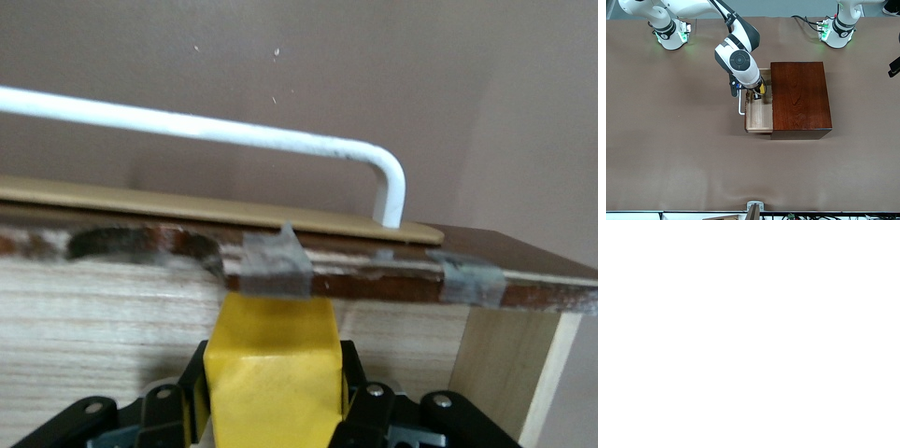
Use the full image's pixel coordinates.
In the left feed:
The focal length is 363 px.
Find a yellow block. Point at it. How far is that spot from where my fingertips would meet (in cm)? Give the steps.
Where the fingertips would meet: pixel (277, 356), depth ≈ 16.4 cm
Yellow block: pixel (274, 360), depth ≈ 11.9 cm
Ahead = object depth − fingertip depth = 11.9 − 16.4 = -4.5 cm
Right of the fingertips ≈ 0.2 cm
Down from the fingertips ≈ -1.5 cm
Distance = √(ahead² + right² + down²) = √((-4.5)² + 0.2² + (-1.5)²) = 4.7 cm
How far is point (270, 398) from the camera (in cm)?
12.2
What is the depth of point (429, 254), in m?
0.119
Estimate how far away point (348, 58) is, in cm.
25.8
